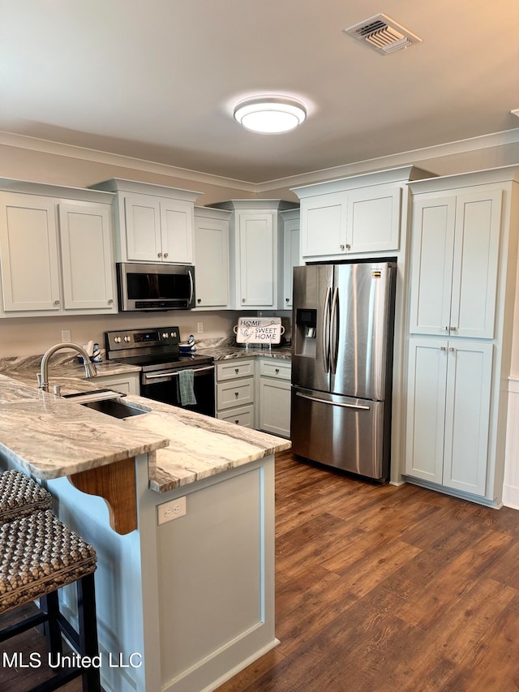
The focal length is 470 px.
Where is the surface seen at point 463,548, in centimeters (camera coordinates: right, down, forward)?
(121, 120, 279)

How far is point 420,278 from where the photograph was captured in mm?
3443

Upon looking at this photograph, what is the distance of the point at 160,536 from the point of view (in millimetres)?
1583

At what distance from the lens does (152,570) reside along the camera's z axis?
1538mm

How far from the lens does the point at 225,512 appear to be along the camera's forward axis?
5.79ft

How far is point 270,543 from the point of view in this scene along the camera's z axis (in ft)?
6.33

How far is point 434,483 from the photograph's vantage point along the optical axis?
11.6ft

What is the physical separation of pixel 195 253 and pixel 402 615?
3.40 meters

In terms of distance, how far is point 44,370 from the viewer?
85.7 inches

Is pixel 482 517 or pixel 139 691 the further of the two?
pixel 482 517

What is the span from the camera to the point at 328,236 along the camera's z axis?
3891 mm

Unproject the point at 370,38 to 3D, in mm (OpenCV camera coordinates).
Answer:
(508, -1411, 2164)

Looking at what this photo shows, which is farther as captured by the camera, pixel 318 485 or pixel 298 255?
pixel 298 255

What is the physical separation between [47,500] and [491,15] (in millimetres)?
2738

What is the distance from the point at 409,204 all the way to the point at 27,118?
8.93 feet

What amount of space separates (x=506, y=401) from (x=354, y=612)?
186 cm

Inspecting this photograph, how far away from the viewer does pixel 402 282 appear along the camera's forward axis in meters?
3.52

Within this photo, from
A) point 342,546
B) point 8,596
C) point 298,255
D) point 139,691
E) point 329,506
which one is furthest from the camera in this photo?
point 298,255

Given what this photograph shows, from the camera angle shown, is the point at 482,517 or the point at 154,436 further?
the point at 482,517

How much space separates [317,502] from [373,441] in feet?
2.11

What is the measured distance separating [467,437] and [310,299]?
5.15ft

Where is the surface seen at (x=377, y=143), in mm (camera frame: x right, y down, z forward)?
(936, -1608, 3740)

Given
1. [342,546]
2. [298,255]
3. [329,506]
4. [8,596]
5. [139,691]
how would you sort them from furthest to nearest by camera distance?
1. [298,255]
2. [329,506]
3. [342,546]
4. [139,691]
5. [8,596]
